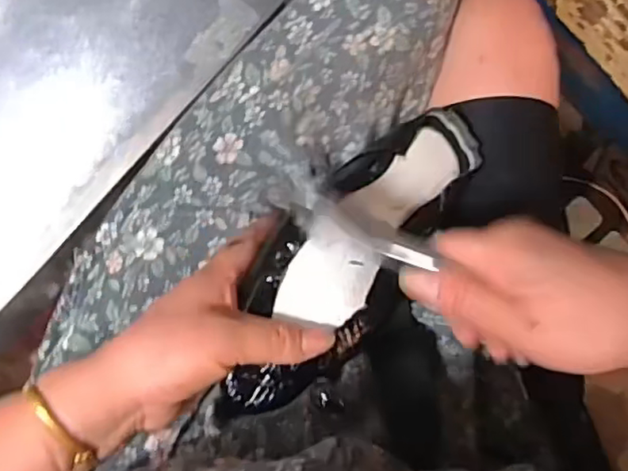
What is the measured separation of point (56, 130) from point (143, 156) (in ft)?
0.222

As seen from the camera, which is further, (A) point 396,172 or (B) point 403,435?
(A) point 396,172

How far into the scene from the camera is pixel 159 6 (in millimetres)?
465

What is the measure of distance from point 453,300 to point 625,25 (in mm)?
810

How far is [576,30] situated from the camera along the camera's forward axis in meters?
1.024

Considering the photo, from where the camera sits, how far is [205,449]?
32.5cm

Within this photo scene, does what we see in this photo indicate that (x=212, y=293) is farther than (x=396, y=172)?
No

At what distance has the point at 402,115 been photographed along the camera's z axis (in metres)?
0.499

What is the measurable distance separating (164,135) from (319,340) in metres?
0.211

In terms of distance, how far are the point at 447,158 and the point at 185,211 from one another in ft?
0.643

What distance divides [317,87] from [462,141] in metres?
0.122

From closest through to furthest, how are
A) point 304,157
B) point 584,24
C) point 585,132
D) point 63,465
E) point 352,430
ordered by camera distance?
point 63,465 → point 352,430 → point 304,157 → point 584,24 → point 585,132

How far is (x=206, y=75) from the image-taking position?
1.523 feet

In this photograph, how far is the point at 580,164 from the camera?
1333mm

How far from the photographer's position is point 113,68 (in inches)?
18.29

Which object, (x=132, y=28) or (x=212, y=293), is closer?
(x=212, y=293)

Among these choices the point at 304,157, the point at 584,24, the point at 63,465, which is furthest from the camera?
the point at 584,24

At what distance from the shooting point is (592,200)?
1.293 meters

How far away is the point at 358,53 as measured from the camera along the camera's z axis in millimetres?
429

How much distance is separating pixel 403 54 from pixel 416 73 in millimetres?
33

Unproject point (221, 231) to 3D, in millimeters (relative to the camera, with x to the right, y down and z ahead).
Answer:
(-63, -2, 426)

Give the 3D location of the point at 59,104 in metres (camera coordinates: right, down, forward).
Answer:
(-0.191, -0.098, 0.465)

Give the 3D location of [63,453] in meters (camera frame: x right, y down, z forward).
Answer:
(-0.122, 0.106, 0.302)
